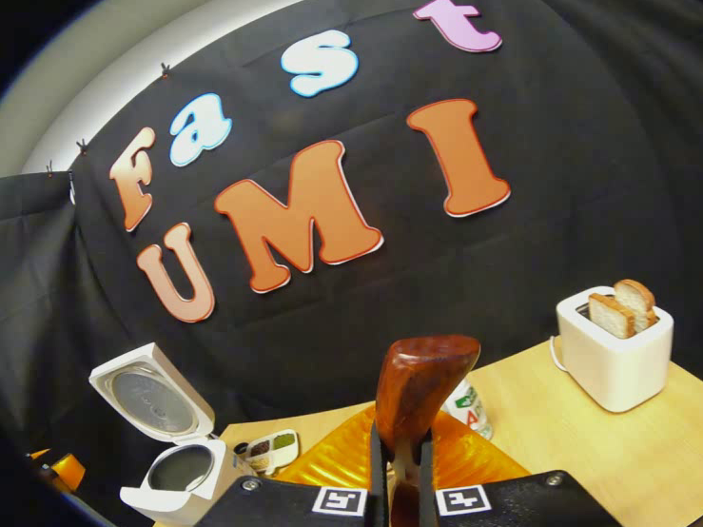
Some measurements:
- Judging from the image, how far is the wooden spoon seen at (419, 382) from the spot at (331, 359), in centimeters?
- 76.0 cm or so.
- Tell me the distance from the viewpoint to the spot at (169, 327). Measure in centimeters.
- 93.9 cm.
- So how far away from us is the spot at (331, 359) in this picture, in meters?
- Looks like 0.797 m.
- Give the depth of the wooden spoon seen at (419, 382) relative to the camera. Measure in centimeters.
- I'd estimate 8.5 cm.
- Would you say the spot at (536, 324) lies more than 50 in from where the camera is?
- no
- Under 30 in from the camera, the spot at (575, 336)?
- yes
